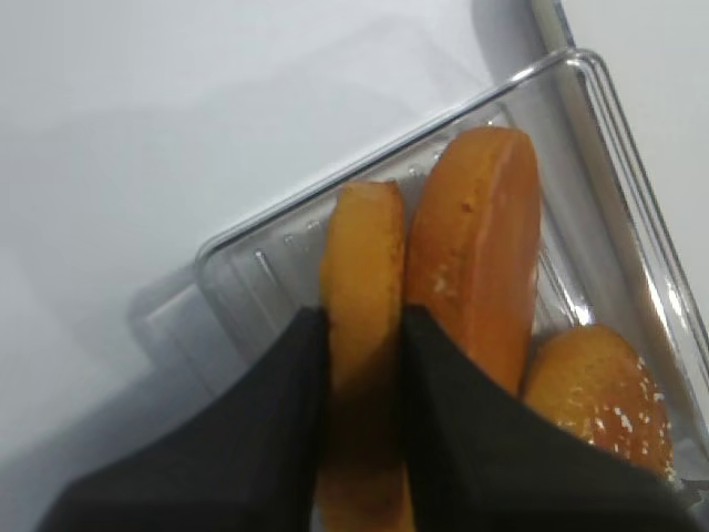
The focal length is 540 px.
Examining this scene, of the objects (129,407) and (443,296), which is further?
(129,407)

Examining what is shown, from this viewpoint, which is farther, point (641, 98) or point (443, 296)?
point (641, 98)

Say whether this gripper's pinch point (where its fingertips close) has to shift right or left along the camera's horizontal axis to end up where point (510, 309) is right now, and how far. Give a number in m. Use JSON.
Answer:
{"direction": "right", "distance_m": 0.044}

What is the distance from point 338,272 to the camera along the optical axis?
0.386ft

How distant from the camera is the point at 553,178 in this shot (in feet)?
0.710

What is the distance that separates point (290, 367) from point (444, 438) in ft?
0.100

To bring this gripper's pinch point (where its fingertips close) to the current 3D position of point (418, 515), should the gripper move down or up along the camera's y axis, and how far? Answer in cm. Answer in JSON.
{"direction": "down", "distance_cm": 2.1}

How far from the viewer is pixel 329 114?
0.638 feet

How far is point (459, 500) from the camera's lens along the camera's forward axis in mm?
61

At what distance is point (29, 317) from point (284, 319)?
0.084m

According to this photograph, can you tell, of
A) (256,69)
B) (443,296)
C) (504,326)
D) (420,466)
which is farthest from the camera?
(256,69)

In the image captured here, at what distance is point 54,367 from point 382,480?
129 mm

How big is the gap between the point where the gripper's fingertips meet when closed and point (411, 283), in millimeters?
24

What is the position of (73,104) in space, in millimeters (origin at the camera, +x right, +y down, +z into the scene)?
(-91, -44, 176)

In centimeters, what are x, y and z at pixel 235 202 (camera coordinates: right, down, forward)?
(-4.2, -1.4, 19.1)

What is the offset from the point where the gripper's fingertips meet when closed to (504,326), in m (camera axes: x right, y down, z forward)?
(0.041, -0.004, 0.034)

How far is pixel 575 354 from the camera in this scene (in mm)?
184

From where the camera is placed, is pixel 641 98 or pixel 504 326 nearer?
pixel 504 326

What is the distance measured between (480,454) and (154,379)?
158 millimetres

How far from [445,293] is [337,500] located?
0.051 m

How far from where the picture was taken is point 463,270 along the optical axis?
0.128 m

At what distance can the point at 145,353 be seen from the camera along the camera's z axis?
0.629 ft

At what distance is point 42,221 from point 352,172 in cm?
10.4

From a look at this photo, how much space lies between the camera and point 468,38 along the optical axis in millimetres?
202

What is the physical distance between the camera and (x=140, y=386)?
0.193 meters

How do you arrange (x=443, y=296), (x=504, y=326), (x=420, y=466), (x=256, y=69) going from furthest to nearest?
1. (x=256, y=69)
2. (x=504, y=326)
3. (x=443, y=296)
4. (x=420, y=466)

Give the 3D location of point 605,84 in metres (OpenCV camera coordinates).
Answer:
(0.099, -0.062, 0.217)
